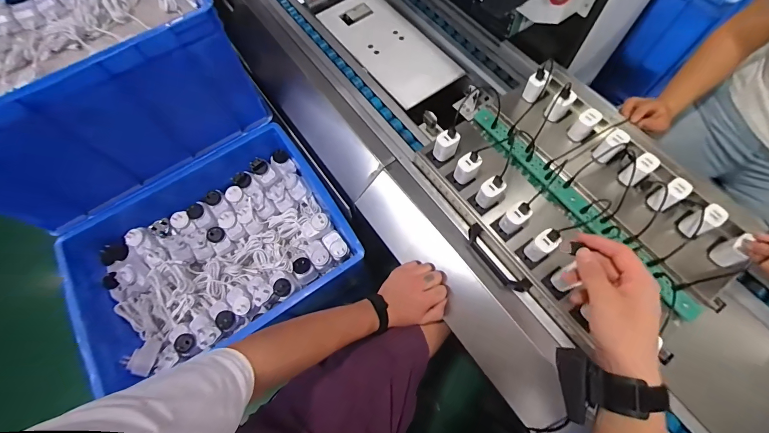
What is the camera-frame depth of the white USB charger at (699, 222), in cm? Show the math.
Edge pixels: (679, 231), (726, 210)
Physical size across the view ≈ 8.2 cm
Apparent size = √((726 - 679)² + (231 - 210)²) = 51 px
Focal length ≈ 340 px
Depth = focal length · physical size / apparent size = 340 · 8.2 / 51 = 54.7 cm
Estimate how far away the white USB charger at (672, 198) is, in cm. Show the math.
Edge pixels: (650, 208), (688, 182)
Physical size across the view ≈ 7.7 cm
Apparent size = √((688 - 650)² + (208 - 182)²) = 46 px
Depth = focal length · physical size / apparent size = 340 · 7.7 / 46 = 56.9 cm
